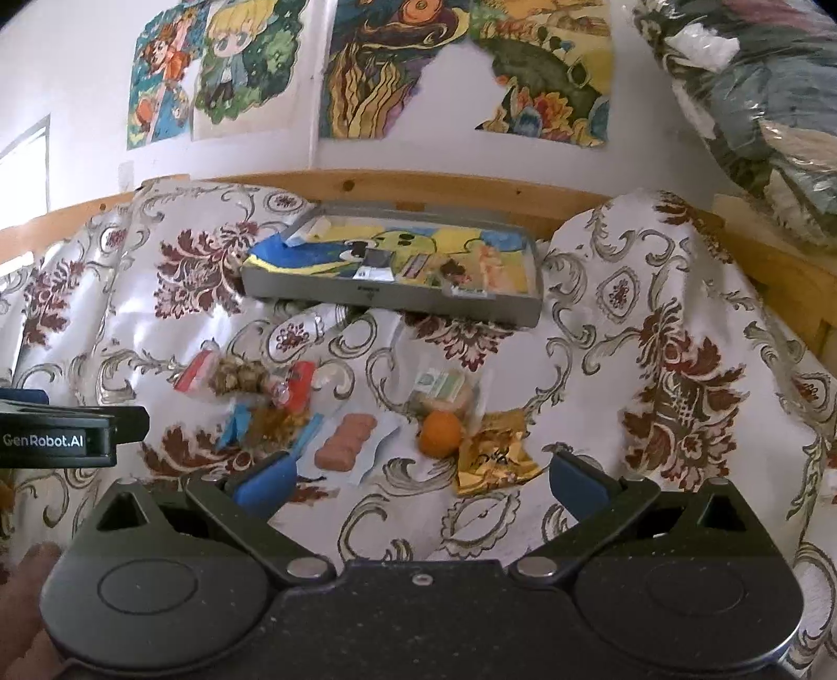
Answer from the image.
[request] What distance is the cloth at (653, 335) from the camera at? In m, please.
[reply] 0.308 m
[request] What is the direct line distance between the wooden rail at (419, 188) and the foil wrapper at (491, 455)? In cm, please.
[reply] 47.7 cm
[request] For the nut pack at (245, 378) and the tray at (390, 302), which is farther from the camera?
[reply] The tray
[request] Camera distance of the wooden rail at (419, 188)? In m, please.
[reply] 0.601 m
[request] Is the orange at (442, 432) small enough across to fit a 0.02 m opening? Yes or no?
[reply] No
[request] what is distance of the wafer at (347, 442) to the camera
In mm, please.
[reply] 299 mm
